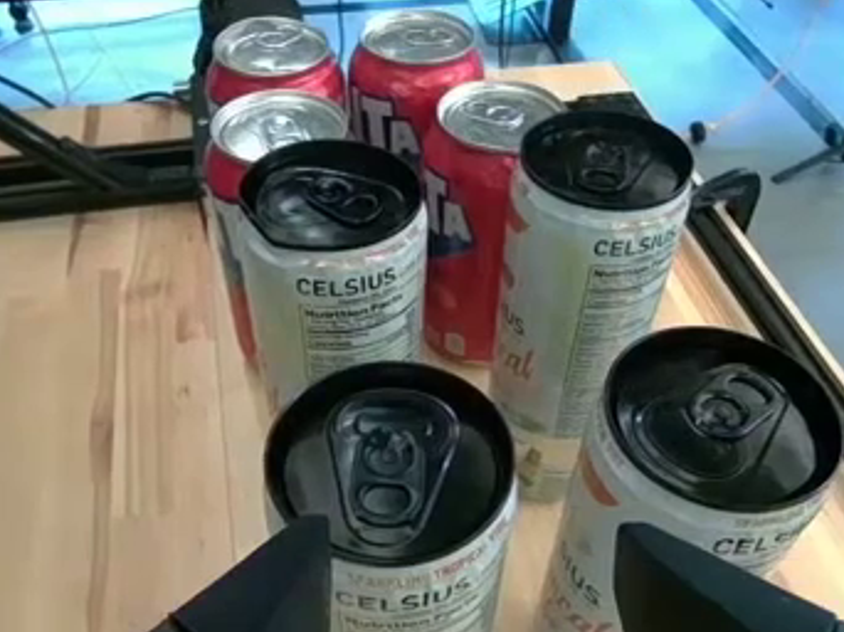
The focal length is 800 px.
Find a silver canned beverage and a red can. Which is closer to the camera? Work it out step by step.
Silver canned beverage: pixel (598, 188), depth ≈ 24.0 cm
Red can: pixel (489, 112), depth ≈ 32.8 cm
Depths: 24.0 < 32.8
Closer: silver canned beverage
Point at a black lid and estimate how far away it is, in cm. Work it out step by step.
Position in the image: (331, 191)
Edge pixels: (240, 196), (420, 196)
Apparent span = 420 - 240 = 180 px
Actual span ≈ 5.3 cm
Depth = focal length · actual span / apparent span = 800 · 5.3 / 180 = 23.6 cm
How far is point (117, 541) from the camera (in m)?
0.500
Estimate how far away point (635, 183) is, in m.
0.243
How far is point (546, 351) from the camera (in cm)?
27.8
